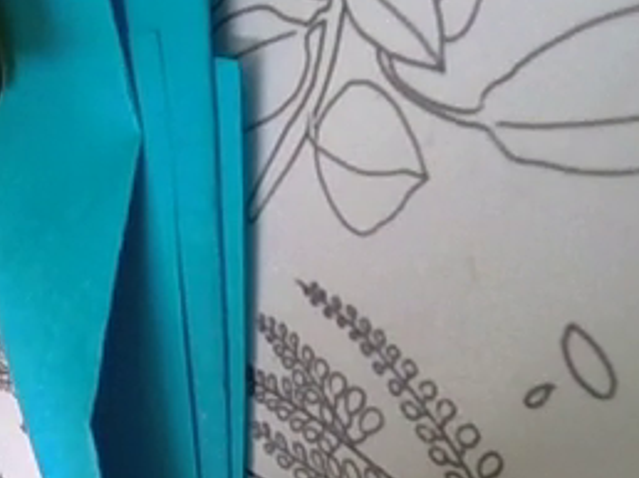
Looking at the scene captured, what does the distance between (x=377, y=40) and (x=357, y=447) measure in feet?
0.093

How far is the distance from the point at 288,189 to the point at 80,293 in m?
0.024

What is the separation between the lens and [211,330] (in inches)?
2.98

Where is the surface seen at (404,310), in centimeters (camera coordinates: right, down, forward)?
(0.5, 0.5, 6.6)

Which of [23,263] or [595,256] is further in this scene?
[23,263]

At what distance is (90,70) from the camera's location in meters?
0.077

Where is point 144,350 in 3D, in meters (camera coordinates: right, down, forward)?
(-0.015, 0.009, 0.080)

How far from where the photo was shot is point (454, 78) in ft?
0.199

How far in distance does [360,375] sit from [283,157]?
16 millimetres

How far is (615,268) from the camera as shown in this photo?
56mm

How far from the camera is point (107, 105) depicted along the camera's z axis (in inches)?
3.00

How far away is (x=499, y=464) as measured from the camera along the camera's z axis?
63mm

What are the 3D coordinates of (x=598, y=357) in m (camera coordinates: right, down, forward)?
(0.016, 0.007, 0.058)

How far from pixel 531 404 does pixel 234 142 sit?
0.028 metres

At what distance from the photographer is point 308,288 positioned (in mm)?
71

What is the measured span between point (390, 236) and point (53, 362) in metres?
0.039

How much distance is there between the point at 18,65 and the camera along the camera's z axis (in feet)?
0.270

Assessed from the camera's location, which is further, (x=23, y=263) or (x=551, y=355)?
(x=23, y=263)

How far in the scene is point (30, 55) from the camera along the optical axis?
0.081 meters
